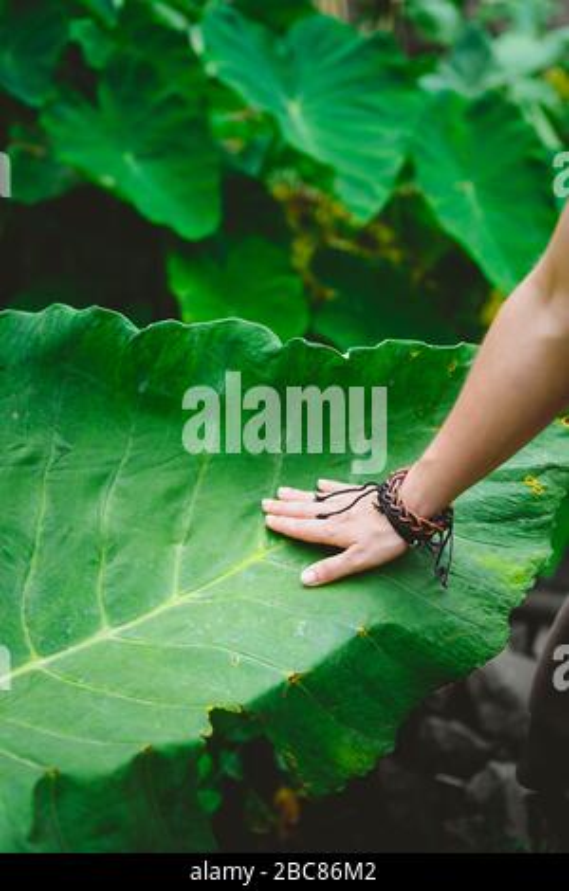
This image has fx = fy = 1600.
Could you figure out which of the large green leaf near (325, 95) and the braided leather bracelet near (404, 518) is farther away?
(A) the braided leather bracelet (B) the large green leaf
(B) the large green leaf

